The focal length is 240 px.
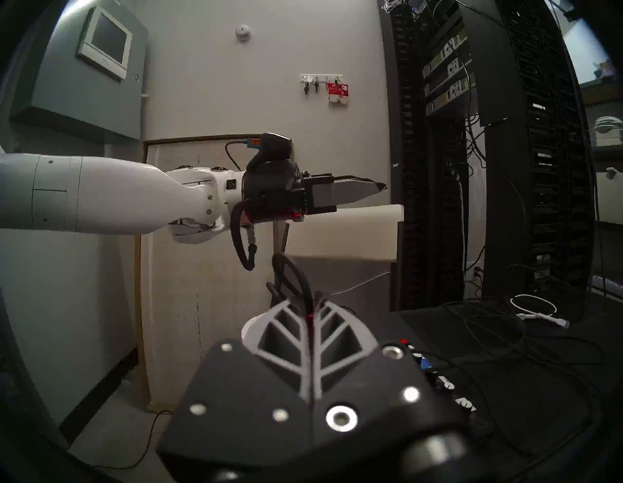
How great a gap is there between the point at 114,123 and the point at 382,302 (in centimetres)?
152.9

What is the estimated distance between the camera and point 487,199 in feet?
1.804

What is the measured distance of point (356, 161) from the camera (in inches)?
46.25

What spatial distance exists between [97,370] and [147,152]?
1.076 metres

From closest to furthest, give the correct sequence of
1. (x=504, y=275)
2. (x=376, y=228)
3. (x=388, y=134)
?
(x=504, y=275)
(x=376, y=228)
(x=388, y=134)

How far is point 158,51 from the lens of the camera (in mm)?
1020

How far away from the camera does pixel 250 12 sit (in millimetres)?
1035

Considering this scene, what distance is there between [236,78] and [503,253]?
1286 millimetres

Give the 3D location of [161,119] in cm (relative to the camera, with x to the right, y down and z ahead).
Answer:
(-72.3, -57.7, 107.2)

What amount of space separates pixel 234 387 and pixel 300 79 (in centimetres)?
132.3

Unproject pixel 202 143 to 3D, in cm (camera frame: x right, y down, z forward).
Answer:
(-48.6, -42.9, 104.5)

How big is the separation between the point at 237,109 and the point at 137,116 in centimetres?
48.4

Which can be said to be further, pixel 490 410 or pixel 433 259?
pixel 433 259

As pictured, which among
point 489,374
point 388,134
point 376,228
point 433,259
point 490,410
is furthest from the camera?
point 388,134

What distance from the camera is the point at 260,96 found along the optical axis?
1100mm

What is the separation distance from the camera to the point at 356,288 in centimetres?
124.7

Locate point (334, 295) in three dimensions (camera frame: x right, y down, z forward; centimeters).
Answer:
(14.4, 31.4, 124.2)

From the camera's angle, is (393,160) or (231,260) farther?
(393,160)

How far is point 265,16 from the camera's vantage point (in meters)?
1.045

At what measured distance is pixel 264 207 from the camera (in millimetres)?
289

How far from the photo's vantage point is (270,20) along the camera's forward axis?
105.0 cm

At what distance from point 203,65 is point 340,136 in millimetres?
772

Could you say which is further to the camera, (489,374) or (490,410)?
(489,374)
